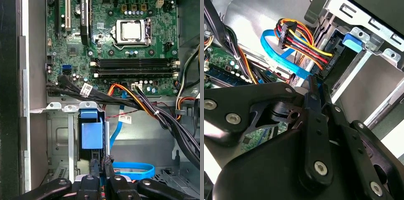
How far is the drive cage at (59, 137) to the disk at (92, 134)? Reply in plain English.
Answer:
Straight-line distance, the drive cage at (59, 137) to the disk at (92, 134): 16.9 cm.
how far the spot at (193, 128) from the spot at (95, 95)
Use a full sentence.
Answer:
distance from the spot at (193, 128) to the spot at (95, 95) is roughly 15.6 cm
For this image, determine the depth of the spot at (63, 8). Use a full sentence.
Answer:
By my estimate, the spot at (63, 8) is 29.9 cm from the camera.
What's the range from the camera to the disk at (92, 134)? Use a full sentence.
Answer:
Measured from the camera, the disk at (92, 134) is 16.5 cm away.
Tell me: the drive cage at (59, 137) or the spot at (150, 181), which is nearer the camera? Use a full sentence.
Answer:
For the drive cage at (59, 137) versus the spot at (150, 181), closer to the camera is the spot at (150, 181).
